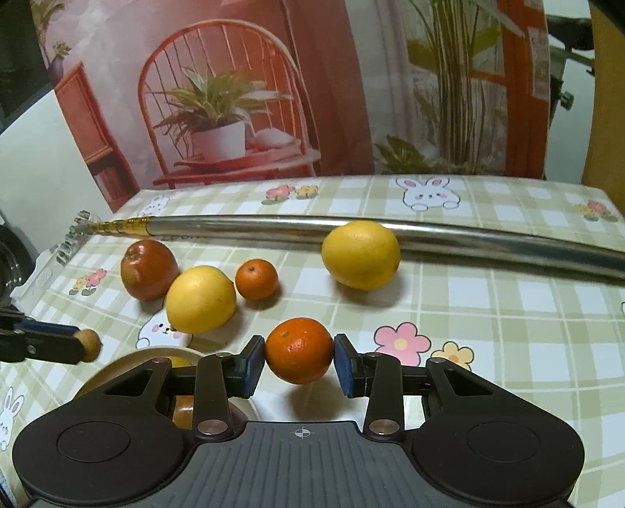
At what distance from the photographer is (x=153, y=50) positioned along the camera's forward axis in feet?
1.448

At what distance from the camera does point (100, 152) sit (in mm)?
663

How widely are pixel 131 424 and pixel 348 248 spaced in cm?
18.5

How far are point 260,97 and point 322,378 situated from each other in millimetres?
541

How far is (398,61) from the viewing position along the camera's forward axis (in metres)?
0.398

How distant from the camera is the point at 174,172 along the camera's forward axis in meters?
0.690

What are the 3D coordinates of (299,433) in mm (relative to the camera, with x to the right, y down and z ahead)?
(0, 35, 57)

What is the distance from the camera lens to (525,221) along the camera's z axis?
0.246 metres

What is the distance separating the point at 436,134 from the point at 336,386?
51.2cm

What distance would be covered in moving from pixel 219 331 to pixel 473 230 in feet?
0.773

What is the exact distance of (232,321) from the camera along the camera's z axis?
0.248m

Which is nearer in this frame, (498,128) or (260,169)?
(498,128)

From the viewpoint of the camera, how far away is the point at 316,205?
1.160 ft

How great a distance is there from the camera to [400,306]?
0.713ft

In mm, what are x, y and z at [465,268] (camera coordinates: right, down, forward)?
(145, -4, 226)

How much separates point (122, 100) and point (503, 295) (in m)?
0.836

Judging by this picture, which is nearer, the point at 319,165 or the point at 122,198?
the point at 319,165

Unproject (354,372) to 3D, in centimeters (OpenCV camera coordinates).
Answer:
(2.0, 3.6, 9.9)

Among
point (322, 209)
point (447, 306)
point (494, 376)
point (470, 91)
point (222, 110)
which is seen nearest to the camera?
point (494, 376)

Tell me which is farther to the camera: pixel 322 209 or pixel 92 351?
pixel 322 209

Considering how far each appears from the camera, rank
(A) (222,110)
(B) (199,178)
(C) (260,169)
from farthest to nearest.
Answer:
(B) (199,178) → (C) (260,169) → (A) (222,110)

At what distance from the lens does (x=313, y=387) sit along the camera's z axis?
0.188 meters
